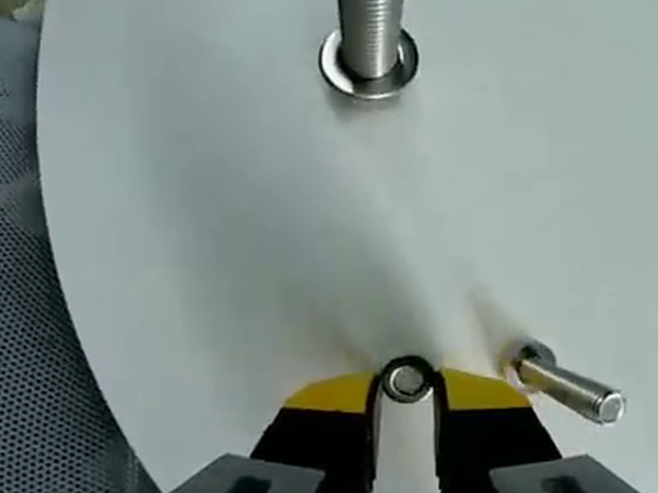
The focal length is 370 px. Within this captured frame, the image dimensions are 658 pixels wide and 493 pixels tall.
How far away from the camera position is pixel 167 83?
0.480 ft

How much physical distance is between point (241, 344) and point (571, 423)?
0.132 meters

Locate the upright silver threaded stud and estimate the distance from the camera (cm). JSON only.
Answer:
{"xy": [371, 7], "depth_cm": 8.4}

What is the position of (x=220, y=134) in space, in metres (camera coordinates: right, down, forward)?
(-0.045, -0.043, 0.140)

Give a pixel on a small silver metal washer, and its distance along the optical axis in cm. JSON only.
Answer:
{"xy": [407, 381], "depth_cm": 12.2}

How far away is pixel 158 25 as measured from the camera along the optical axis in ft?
0.497

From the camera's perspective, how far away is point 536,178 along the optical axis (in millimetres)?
124

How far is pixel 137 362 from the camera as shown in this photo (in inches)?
5.34

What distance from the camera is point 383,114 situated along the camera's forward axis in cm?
13.3

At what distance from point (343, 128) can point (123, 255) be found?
0.104 m

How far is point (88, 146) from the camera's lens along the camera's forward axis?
5.85 inches

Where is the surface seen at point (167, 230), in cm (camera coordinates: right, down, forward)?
(-6.5, -0.5, 13.9)

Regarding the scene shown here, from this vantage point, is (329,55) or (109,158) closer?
(329,55)

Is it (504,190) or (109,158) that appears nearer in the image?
(504,190)

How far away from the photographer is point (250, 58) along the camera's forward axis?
0.142 metres

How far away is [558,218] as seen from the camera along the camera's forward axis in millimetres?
122

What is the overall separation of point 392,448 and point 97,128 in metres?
0.188

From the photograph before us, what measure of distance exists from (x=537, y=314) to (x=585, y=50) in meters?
0.126
